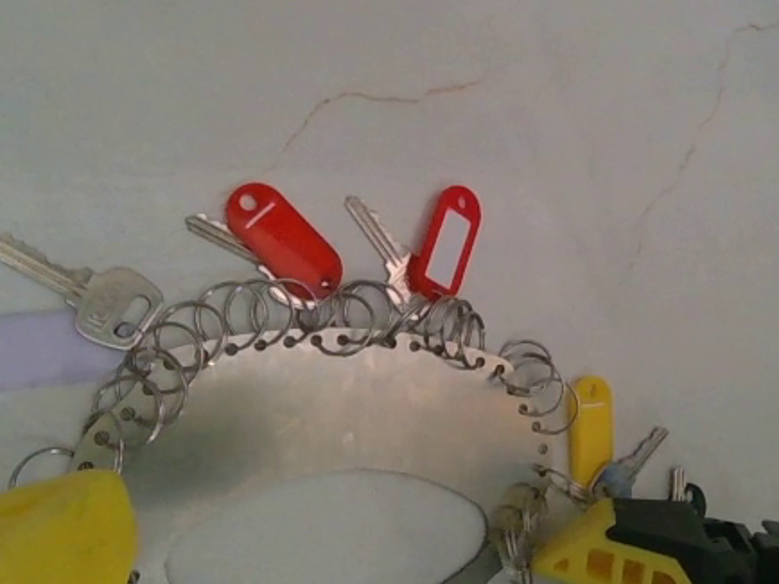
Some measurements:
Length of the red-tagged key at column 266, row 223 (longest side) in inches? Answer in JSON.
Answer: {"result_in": 1.9}
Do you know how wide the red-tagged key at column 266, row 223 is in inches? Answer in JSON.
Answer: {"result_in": 0.8}
